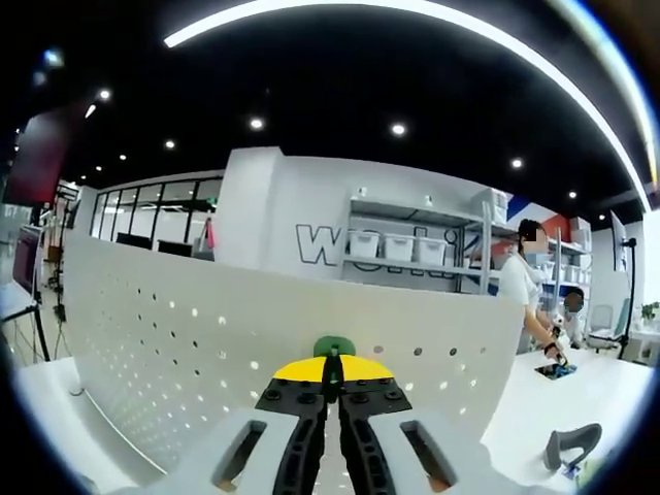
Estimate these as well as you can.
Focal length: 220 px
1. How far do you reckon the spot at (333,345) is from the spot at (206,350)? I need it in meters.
My estimate is 0.09m.
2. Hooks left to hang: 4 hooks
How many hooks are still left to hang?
There are 4 hooks left to hang.
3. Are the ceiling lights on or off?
The ceiling lights are on.
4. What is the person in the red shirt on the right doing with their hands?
The person on the right is wearing a white shirt, not a red one, and is reaching down to the table.
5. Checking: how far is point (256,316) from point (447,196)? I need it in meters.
Around 3.00m.
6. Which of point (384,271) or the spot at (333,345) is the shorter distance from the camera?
The spot at (333,345), I think.
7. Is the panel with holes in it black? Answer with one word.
No
